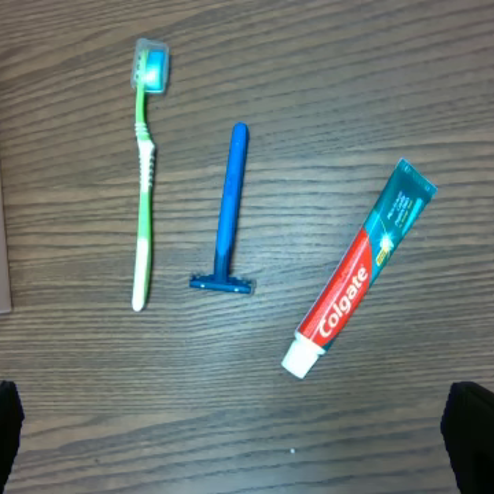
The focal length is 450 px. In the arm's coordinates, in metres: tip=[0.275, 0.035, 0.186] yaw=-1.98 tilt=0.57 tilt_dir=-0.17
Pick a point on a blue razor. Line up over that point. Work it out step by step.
Blue razor: at (218, 281)
Going straight down, the gripper lands at: (272, 335)
Gap right in the image ≈ -0.034 m
Gap up in the image ≈ 0.035 m
Image right, in the arm's axes = (cos(yaw), sin(yaw)) = (cos(-1.98), sin(-1.98)) = (-0.398, -0.917)
Image up, in the arm's axes = (-sin(yaw), cos(yaw)) = (0.917, -0.398)
Move = gap right × image right + gap up × image up = -0.034 × (-0.398, -0.917) + 0.035 × (0.917, -0.398) = (0.046, 0.017) m
Goal = tip + move = (0.275, 0.035) + (0.046, 0.017) = (0.321, 0.052) m
Length of the move = √(0.046² + 0.017²) = 0.049 m
Lined up to begin with (within 0.02 m)? 0.049 ≥ 0.02, so no
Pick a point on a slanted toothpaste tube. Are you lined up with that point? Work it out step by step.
Slanted toothpaste tube: at (408, 192)
Going straight down, the gripper lands at: (272, 335)
Gap right in the image ≈ 0.085 m
Gap up in the image ≈ 0.088 m
Image right, in the arm's axes = (cos(yaw), sin(yaw)) = (cos(-1.98), sin(-1.98)) = (-0.398, -0.917)
Image up, in the arm's axes = (-sin(yaw), cos(yaw)) = (0.917, -0.398)
Move = gap right × image right + gap up × image up = 0.085 × (-0.398, -0.917) + 0.088 × (0.917, -0.398) = (0.047, -0.113) m
Goal = tip + move = (0.275, 0.035) + (0.047, -0.113) = (0.322, -0.078) m
Length of the move = √(0.047² + (-0.113)²) = 0.122 m
Lined up (within 0.02 m)? 0.122 ≥ 0.02, so no
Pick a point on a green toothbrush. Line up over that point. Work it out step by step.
Green toothbrush: at (151, 50)
Going straight down, the gripper lands at: (272, 335)
Gap right in the image ≈ -0.083 m
Gap up in the image ≈ 0.199 m
Image right, in the arm's axes = (cos(yaw), sin(yaw)) = (cos(-1.98), sin(-1.98)) = (-0.398, -0.917)
Image up, in the arm's axes = (-sin(yaw), cos(yaw)) = (0.917, -0.398)
Move = gap right × image right + gap up × image up = -0.083 × (-0.398, -0.917) + 0.199 × (0.917, -0.398) = (0.216, -0.003) m
Goal = tip + move = (0.275, 0.035) + (0.216, -0.003) = (0.491, 0.032) m
Length of the move = √(0.216² + (-0.003)²) = 0.216 m
Lined up to begin with (within 0.02 m)? 0.216 ≥ 0.02, so no
